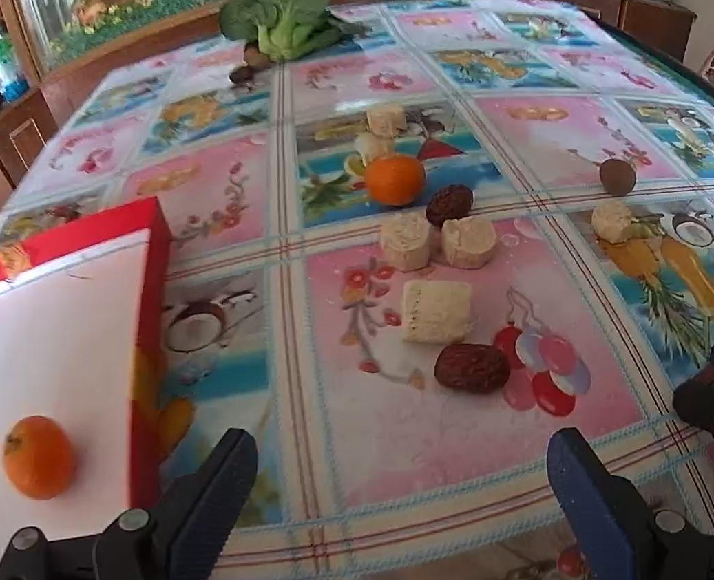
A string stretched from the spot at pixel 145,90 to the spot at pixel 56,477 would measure 478 mm.
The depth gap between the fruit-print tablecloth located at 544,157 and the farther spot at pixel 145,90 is 197 mm.
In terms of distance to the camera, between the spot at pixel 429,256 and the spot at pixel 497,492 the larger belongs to the spot at pixel 429,256.
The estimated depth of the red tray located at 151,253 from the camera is 193 mm.
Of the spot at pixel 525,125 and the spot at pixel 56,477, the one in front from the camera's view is the spot at pixel 56,477.
